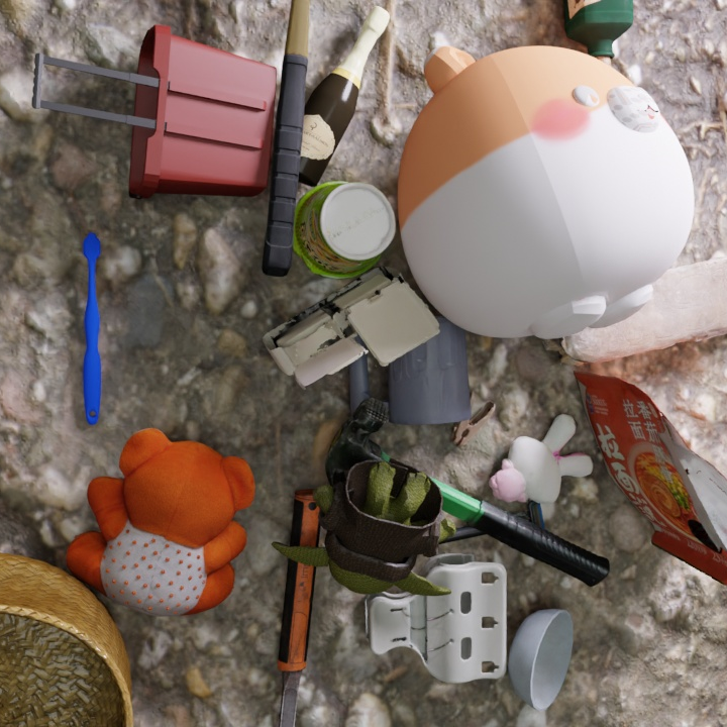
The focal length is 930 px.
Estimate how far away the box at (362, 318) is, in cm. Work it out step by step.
Opposite edges: (285, 374), (417, 294)
Real span ≈ 14.2 cm
Span in the image = √((417 - 285)² + (374 - 294)²) = 154 px
Distance from the camera = focal length × real span / span in the image = 930 × 14.2 / 154 = 85.8 cm
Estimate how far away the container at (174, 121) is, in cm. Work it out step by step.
Opposite edges: (32, 105), (276, 105)
Real span ≈ 21.7 cm
Span in the image = 276 - 32 = 244 px
Distance from the camera = focal length × real span / span in the image = 930 × 21.7 / 244 = 82.7 cm
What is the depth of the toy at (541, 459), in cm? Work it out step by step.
Opposite edges: (498, 499), (583, 453)
Real span ≈ 10.3 cm
Span in the image = √((583 - 498)² + (499 - 453)²) = 97 px
Distance from the camera = focal length × real span / span in the image = 930 × 10.3 / 97 = 98.8 cm
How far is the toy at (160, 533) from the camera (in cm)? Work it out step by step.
Opposite edges: (194, 442), (140, 611)
Real span ≈ 16.9 cm
Span in the image = √((194 - 140)² + (611 - 442)²) = 177 px
Distance from the camera = focal length × real span / span in the image = 930 × 16.9 / 177 = 88.8 cm
